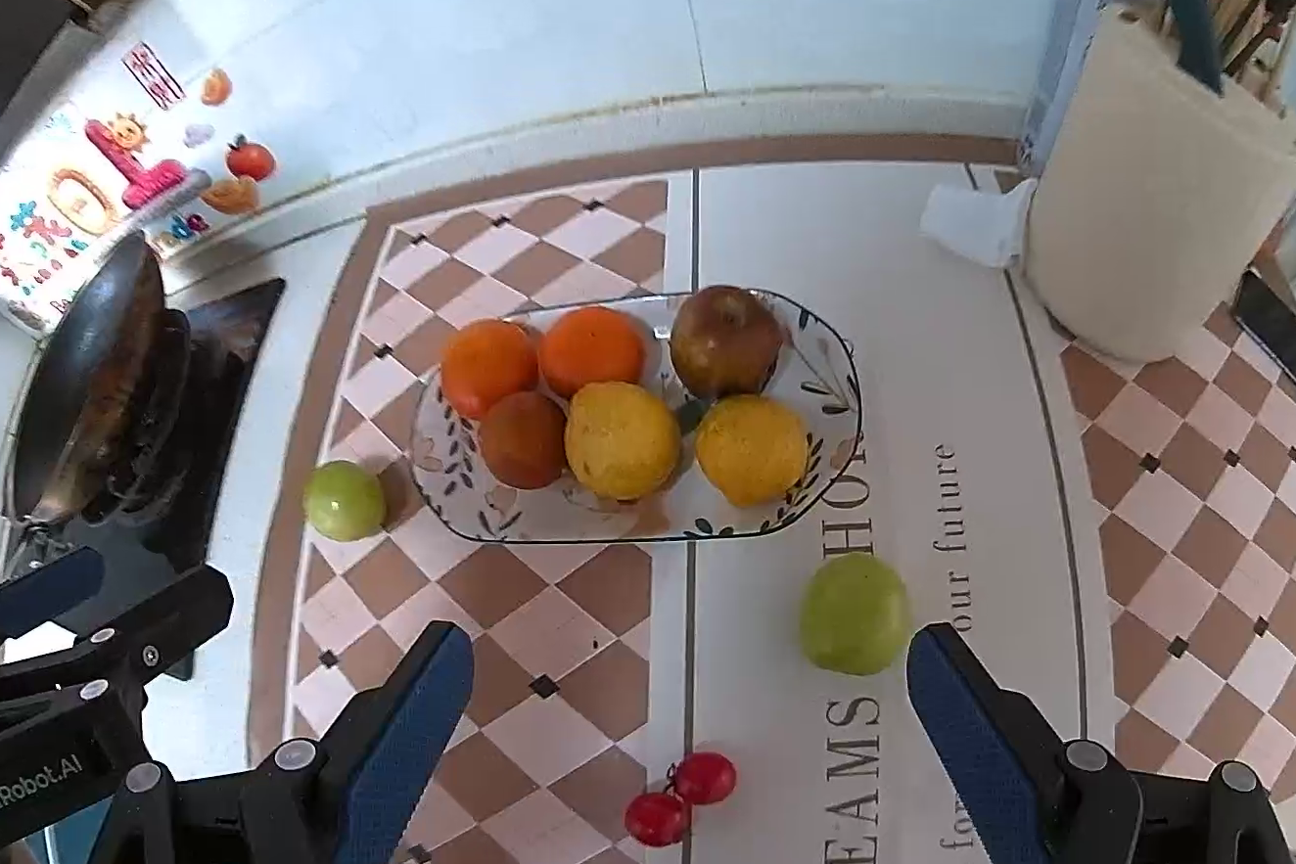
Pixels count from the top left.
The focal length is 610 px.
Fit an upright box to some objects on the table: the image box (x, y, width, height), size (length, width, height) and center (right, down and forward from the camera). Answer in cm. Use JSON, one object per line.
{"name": "green apple", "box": [304, 461, 82, 80], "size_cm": [5.0, 4.7, 4.8], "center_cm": [-19.7, 4.7, 37.2]}

